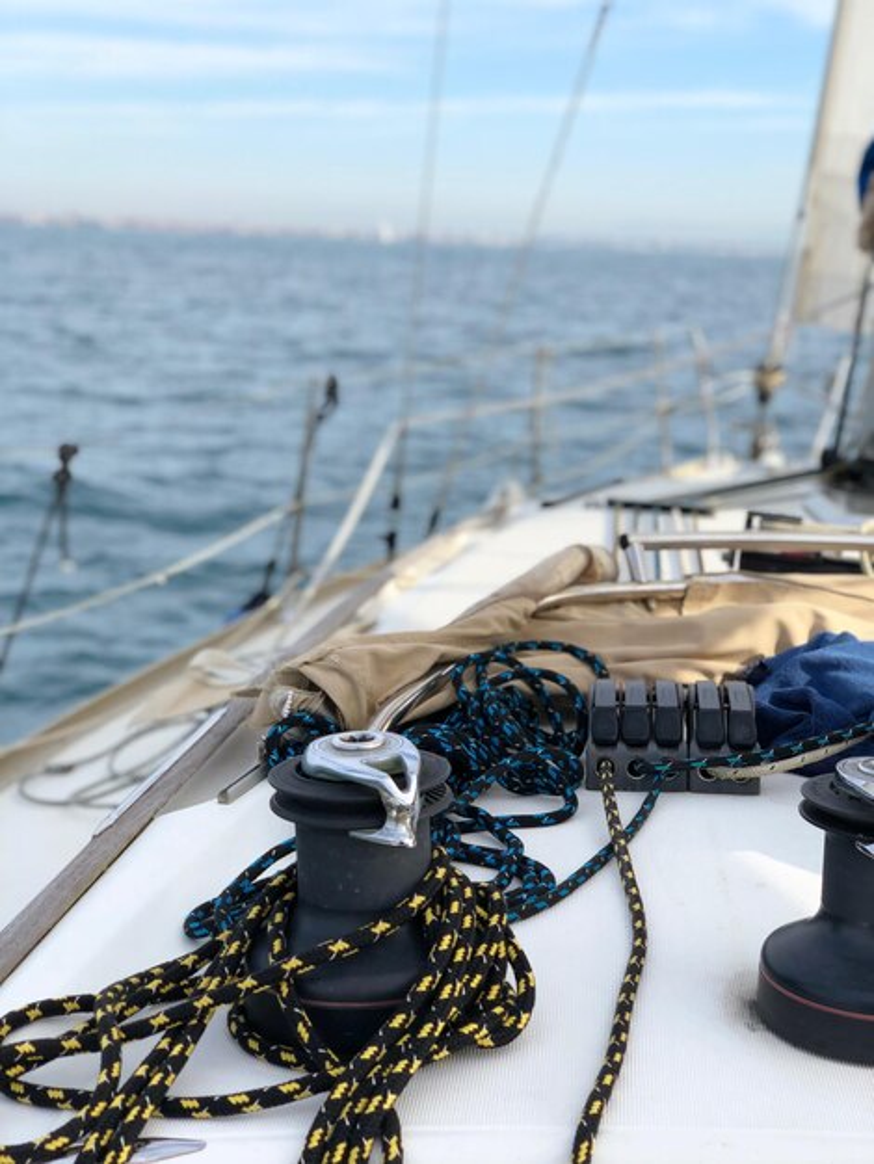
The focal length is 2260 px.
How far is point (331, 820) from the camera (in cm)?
109.5
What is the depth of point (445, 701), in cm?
157.0
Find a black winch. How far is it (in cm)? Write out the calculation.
Pixel: (354, 876)
Endpoints: (331, 1044), (372, 731)
Apparent size = √((372 - 331)² + (1044 - 731)²) = 316 px
Physical size ≈ 15.5 cm
Distance = focal length × physical size / apparent size = 2260 × 15.5 / 316 = 110.9 cm
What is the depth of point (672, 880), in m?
1.37
